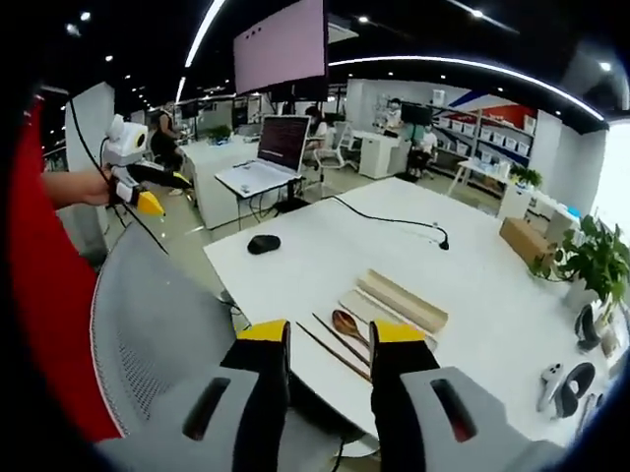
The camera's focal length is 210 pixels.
1. What's the range from the camera to the surface at (456, 234)? Answer in centimeters.
72.3
2. Please verify whether the lens is less than 300 cm from the surface at (431, 166). Yes or no?
No.
3. does the surface at (242, 232) sit further than 100 cm away from the lens
Yes or no?
No.
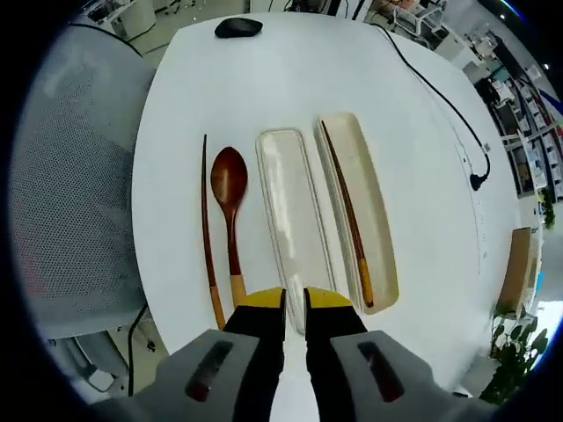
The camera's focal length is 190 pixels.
4. What's the range from the camera to the surface at (410, 308)? Answer in centimeters.
19.6
5. Please verify whether the lens is less than 7.4 cm from the surface at (286, 351). Yes or no?
No.
6. does the surface at (140, 238) sit further than 30 cm away from the lens
Yes or no?
No.
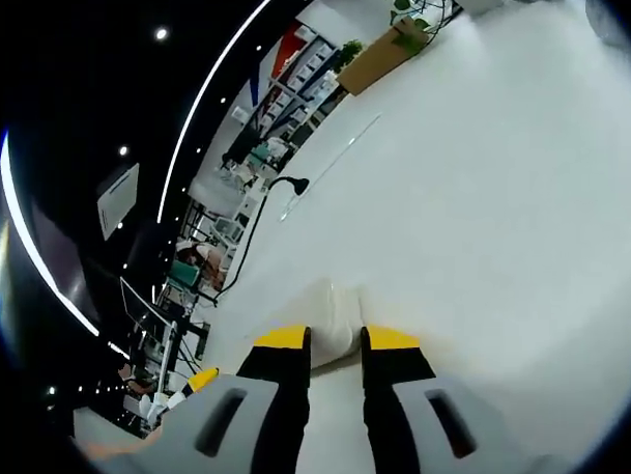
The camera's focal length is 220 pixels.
7. What's the range from the camera to the surface at (181, 271)? Answer in centimeters.
168.3
8. Please verify whether the lens is less than 20 cm from the surface at (334, 357). Yes or no?
Yes.
9. does the surface at (365, 133) sit further than 63 cm away from the lens
Yes or no?
No.
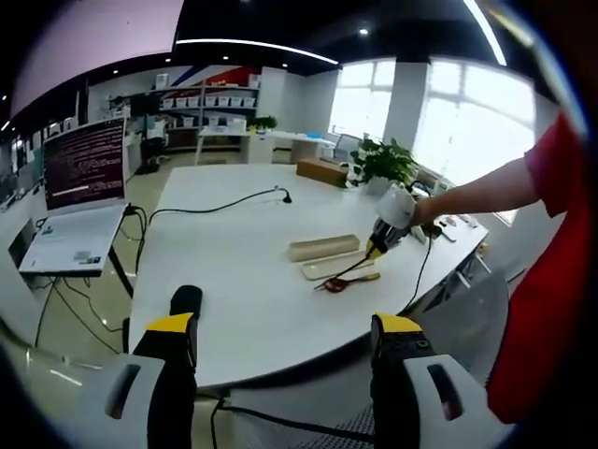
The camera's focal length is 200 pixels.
10. What's the range from the camera to the surface at (436, 155)? Answer in centimeters.
213.7
11. Please verify whether the lens is less than 22 cm from the surface at (366, 312). Yes or no?
No.
12. does the surface at (417, 296) sit further than 20 cm away from the lens
Yes or no?
Yes.
